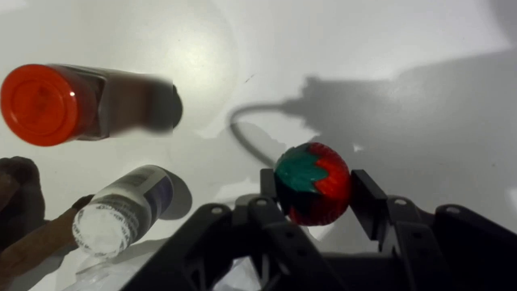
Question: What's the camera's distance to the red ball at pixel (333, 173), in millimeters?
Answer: roughly 152 millimeters

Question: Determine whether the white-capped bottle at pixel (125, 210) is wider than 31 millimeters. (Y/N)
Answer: Y

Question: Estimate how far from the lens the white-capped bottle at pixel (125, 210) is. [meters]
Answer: roughly 0.199 meters

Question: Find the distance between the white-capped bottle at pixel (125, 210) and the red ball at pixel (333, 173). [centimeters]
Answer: roughly 14.0 centimeters

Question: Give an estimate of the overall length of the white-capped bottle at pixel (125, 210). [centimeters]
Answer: roughly 8.7 centimeters

